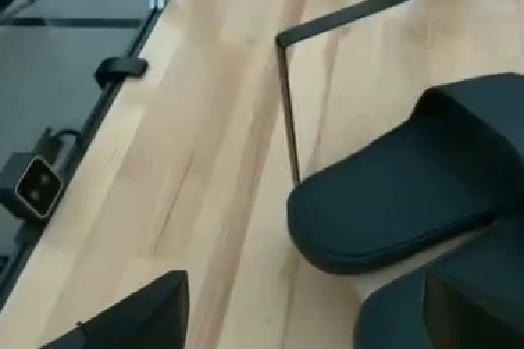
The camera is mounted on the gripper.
(1) Which image half, right or left, should the arm drop a lid in so it is on the other side from the black slide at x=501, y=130?
Solution: left
(2) Scanning the gripper left-to-right across the camera view, does it line up with the black slide before or after crossing where it is now?
Solution: after
